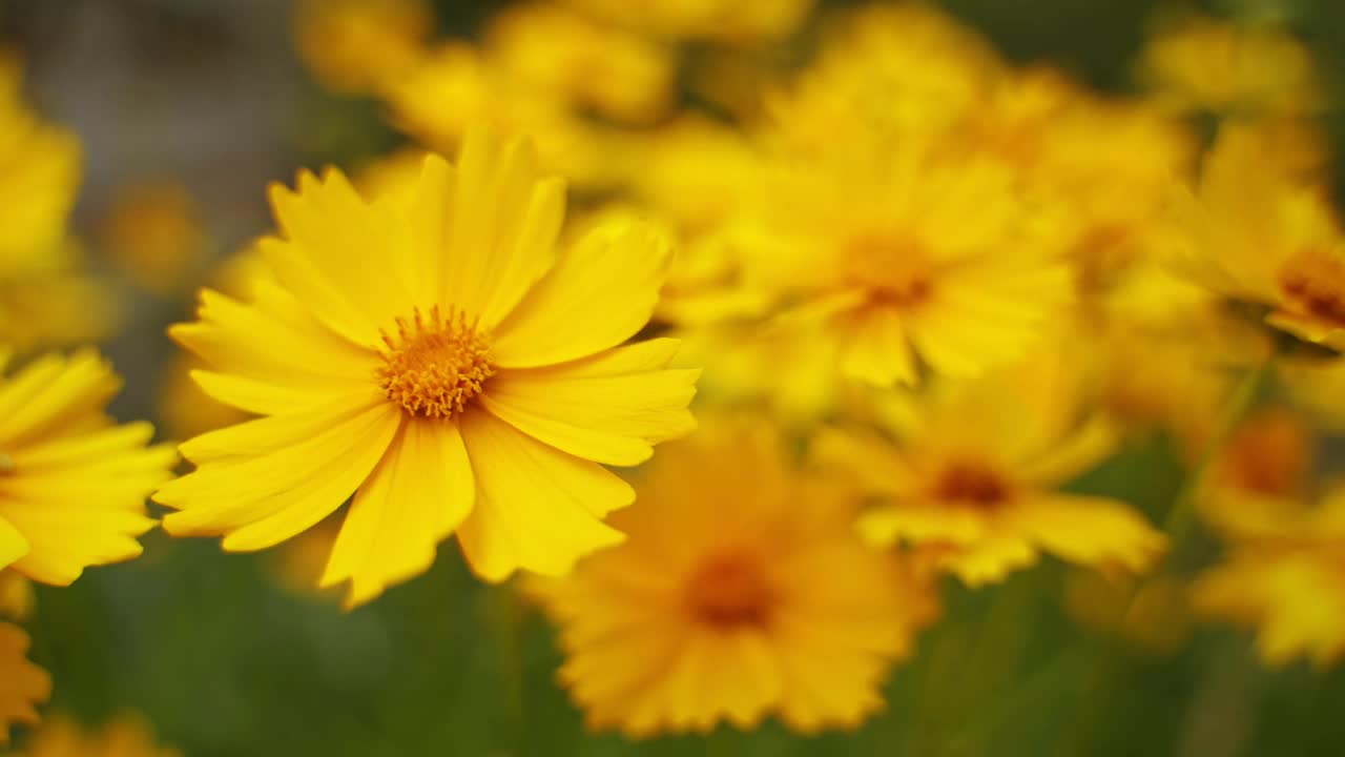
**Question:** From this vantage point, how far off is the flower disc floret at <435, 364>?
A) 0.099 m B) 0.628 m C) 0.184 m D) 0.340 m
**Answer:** C

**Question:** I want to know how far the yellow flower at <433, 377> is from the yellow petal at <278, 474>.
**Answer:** 0.018 m

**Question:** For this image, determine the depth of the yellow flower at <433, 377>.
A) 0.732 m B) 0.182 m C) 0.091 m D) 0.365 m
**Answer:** B

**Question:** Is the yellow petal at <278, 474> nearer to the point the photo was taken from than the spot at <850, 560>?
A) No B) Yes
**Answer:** B

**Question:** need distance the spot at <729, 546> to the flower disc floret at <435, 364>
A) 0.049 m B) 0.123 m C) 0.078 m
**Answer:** A

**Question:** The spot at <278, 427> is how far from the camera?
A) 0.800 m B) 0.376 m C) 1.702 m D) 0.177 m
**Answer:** D

